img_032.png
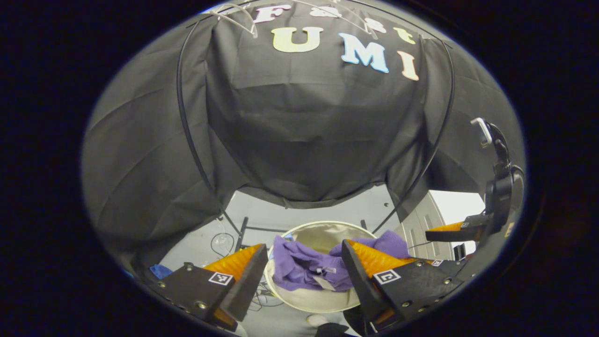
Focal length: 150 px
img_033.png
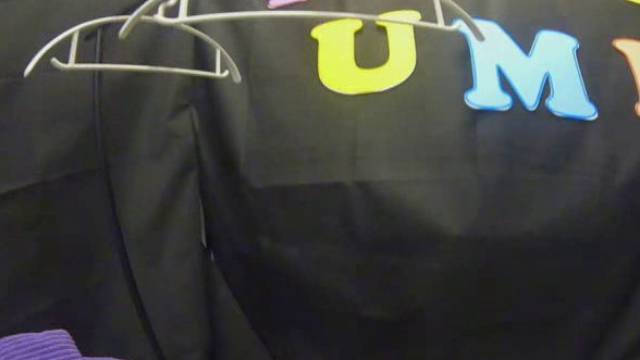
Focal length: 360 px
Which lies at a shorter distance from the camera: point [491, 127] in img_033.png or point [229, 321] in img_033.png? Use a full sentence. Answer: The nearer to the camera, of point [491, 127] in img_033.png and point [229, 321] in img_033.png, is point [491, 127] in img_033.png.
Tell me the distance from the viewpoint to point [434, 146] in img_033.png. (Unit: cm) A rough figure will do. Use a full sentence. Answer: The estimated depth of point [434, 146] in img_033.png from the camera is 78 cm.
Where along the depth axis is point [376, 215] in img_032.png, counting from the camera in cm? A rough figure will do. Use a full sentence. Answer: The camera is separated from point [376, 215] in img_032.png by 108 cm.
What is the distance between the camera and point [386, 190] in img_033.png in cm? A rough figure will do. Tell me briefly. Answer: The depth of point [386, 190] in img_033.png is 82 cm.
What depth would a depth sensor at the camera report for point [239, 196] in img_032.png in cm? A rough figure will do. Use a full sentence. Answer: From where the picture was taken, point [239, 196] in img_032.png is about 119 cm away.
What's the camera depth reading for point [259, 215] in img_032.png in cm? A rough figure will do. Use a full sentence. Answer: In camera coordinates, point [259, 215] in img_032.png has a depth of 107 cm.
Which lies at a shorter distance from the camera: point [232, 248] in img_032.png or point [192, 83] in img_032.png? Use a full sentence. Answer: Comparing how far point [232, 248] in img_032.png and point [192, 83] in img_032.png are from the camera, the nearer is point [192, 83] in img_032.png.
